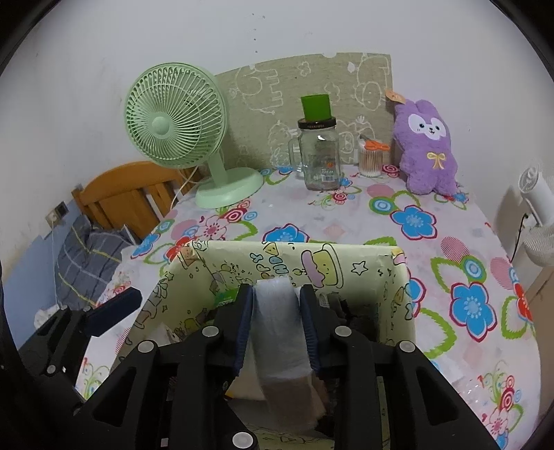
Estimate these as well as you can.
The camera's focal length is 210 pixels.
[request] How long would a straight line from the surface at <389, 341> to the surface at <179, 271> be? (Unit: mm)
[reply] About 180 mm, straight-line.
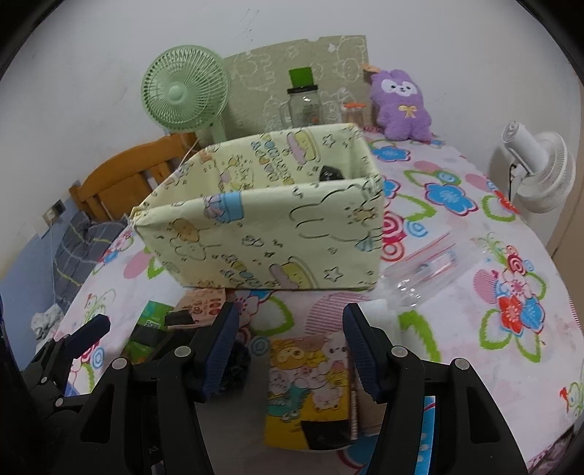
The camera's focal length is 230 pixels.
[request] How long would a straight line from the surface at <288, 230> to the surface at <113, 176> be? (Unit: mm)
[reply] About 1009 mm, straight-line.
